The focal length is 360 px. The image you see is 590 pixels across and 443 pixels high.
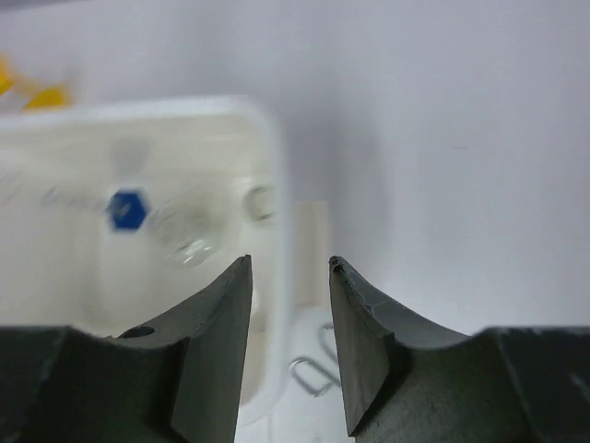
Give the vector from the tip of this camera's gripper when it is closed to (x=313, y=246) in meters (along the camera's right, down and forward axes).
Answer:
(0.023, 0.011, 0.264)

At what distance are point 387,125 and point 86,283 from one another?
16.56 inches

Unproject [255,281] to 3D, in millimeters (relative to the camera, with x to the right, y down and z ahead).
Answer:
(-46, 69, 422)

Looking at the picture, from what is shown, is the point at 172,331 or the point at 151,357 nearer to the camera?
the point at 151,357

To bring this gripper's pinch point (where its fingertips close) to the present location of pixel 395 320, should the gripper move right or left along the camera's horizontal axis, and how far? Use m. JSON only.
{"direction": "right", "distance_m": 0.025}

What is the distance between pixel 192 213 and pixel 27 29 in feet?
1.31

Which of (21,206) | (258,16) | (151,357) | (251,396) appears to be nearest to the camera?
(151,357)

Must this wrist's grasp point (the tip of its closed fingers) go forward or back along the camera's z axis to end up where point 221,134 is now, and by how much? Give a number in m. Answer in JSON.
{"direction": "forward", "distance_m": 0.158}

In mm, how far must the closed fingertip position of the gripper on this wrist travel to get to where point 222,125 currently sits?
178

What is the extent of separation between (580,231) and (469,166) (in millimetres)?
128

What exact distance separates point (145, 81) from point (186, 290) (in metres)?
0.28

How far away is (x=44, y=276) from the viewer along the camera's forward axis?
40.6 cm

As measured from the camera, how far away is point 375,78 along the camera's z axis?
1.371 feet

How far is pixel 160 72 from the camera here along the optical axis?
466 millimetres

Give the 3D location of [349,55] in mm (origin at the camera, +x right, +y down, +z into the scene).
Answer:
(65, -198, 425)

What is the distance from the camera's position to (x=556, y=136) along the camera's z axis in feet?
1.25

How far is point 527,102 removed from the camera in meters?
0.39

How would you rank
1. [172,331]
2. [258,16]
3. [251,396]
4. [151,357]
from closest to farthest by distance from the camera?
[151,357]
[172,331]
[251,396]
[258,16]

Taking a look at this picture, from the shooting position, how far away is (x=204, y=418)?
0.245 feet

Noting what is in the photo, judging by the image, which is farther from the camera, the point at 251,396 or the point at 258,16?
the point at 258,16

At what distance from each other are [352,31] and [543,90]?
0.22 m

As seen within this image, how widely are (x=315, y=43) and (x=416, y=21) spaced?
119mm

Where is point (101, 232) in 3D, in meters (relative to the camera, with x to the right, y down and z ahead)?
(-0.248, 0.012, 0.459)

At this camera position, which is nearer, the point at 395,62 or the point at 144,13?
the point at 395,62

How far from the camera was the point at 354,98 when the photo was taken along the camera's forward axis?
420 mm

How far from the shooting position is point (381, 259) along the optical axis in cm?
40.0

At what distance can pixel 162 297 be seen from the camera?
0.44m
